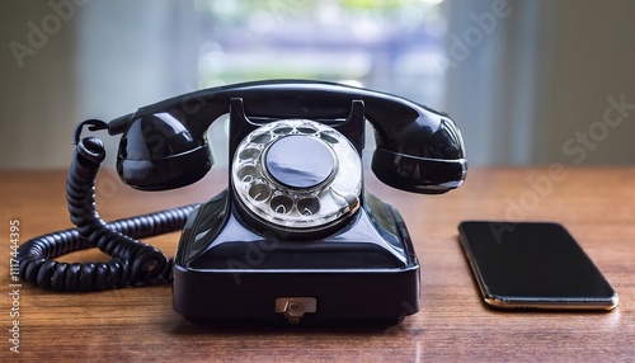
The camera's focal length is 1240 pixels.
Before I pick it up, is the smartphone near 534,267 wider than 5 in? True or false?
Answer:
false
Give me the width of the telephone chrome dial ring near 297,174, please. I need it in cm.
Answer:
Around 7.8 cm across.
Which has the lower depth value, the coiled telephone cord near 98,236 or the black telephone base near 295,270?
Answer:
The black telephone base is nearer.
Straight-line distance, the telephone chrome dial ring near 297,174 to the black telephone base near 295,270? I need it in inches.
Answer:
The distance is about 2.5 in.
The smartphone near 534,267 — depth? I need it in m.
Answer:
Looks like 0.805 m.
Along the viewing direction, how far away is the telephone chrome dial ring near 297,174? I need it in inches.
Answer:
It's 29.0 in away.
